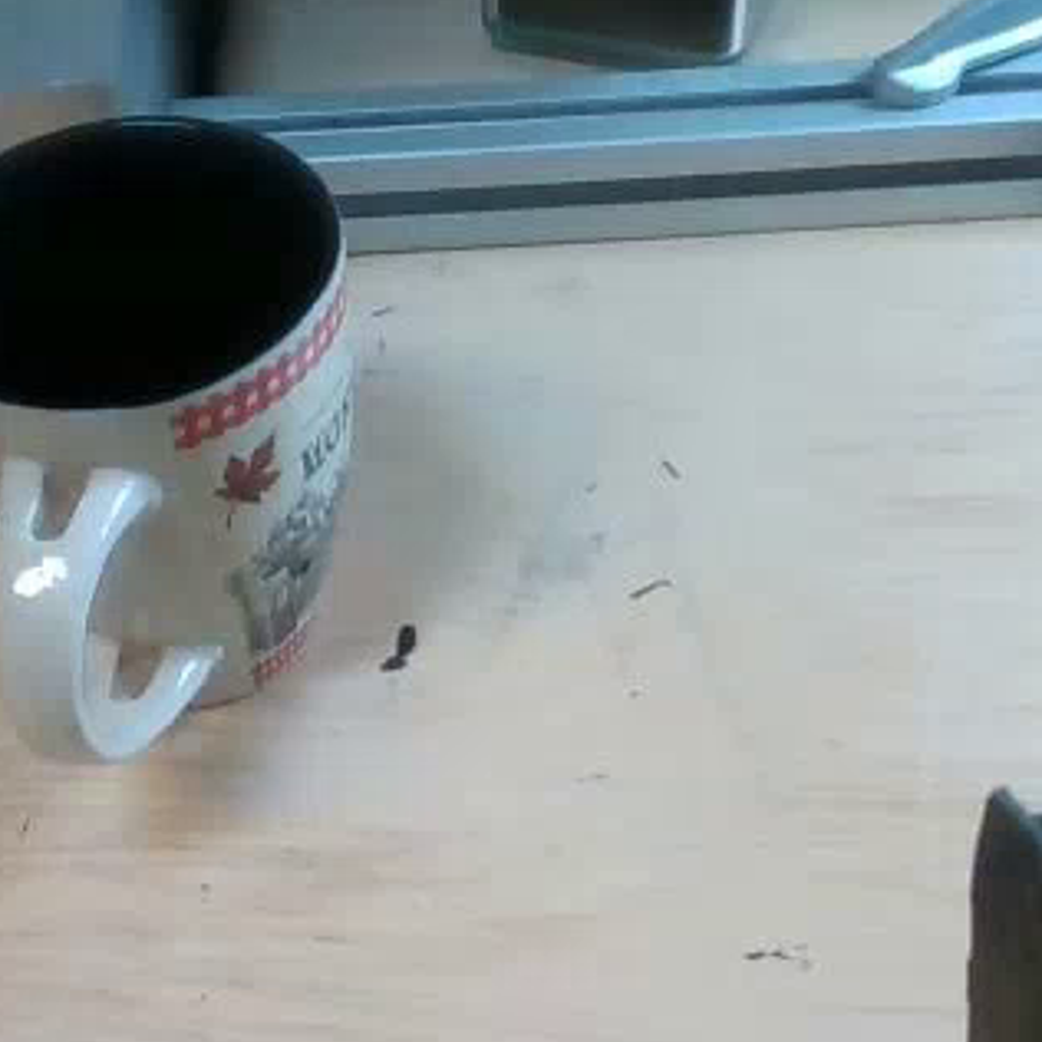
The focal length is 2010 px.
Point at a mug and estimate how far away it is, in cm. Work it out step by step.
Position in the image: (117, 295)
Endpoints: (77, 126), (239, 697)
Size in pixels = sqrt((239 - 77)^2 + (697 - 126)^2) = 594 px
Actual size ≈ 11.9 cm
Distance from the camera = focal length * actual size / size in pixels = 2010 * 11.9 / 594 = 40.3 cm
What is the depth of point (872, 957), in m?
0.372
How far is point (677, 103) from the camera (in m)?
0.510
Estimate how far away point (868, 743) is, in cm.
40.5
